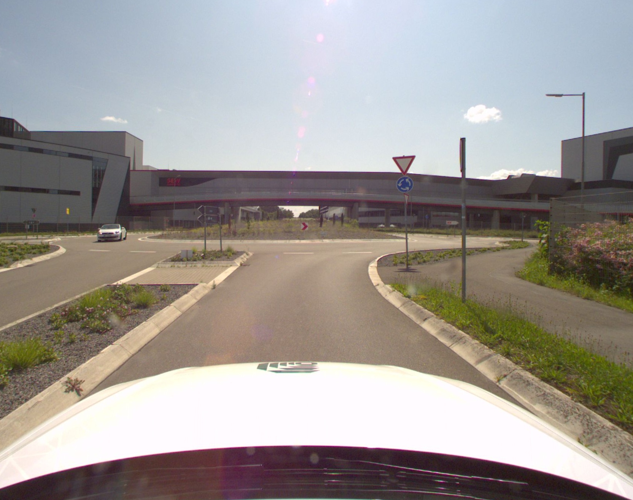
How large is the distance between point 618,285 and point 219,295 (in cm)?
798

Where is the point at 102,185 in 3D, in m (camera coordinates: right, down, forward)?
(-37.68, -11.11, 60.75)

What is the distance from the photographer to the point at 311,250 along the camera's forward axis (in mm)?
19180

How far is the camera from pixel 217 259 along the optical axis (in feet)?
46.0

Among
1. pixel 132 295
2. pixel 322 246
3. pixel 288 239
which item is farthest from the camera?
pixel 288 239

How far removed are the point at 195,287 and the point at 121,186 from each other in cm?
6699

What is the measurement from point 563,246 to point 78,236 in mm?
42229

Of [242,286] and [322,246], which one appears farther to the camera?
[322,246]

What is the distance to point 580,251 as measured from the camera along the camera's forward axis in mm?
9316

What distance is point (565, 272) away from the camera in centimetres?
876

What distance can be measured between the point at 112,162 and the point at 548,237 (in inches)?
2722

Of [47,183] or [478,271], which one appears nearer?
[478,271]

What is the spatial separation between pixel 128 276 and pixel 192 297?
169 inches

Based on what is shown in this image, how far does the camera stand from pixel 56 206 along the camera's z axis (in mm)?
54725

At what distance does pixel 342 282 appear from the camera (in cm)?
943

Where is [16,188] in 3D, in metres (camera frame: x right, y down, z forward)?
(-44.52, -8.89, 50.21)

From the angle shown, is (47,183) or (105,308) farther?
(47,183)

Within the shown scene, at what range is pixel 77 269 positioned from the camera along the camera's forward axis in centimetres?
1182

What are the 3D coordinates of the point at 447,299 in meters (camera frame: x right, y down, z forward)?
(2.05, 0.76, 6.19)

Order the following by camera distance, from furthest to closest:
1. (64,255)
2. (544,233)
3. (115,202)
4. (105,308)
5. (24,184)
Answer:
(115,202), (24,184), (64,255), (544,233), (105,308)

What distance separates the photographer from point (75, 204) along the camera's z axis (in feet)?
187

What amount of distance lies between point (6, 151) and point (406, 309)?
213 feet

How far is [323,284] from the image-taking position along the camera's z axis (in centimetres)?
894
